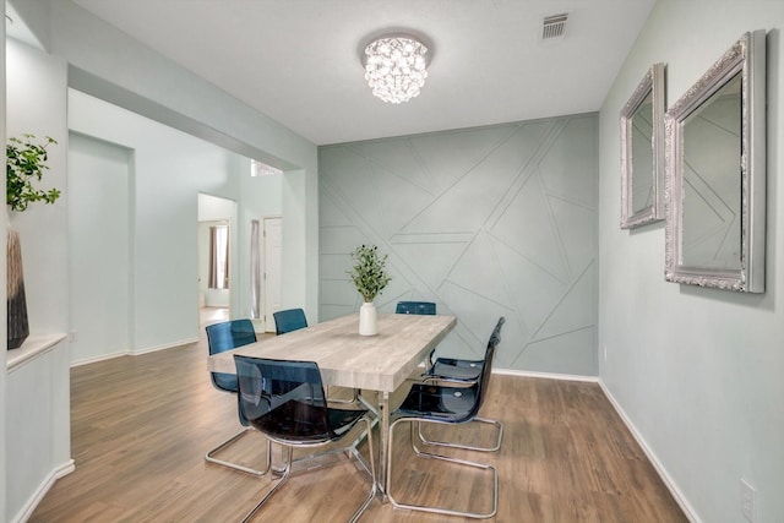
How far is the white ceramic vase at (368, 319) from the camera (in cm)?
258.6
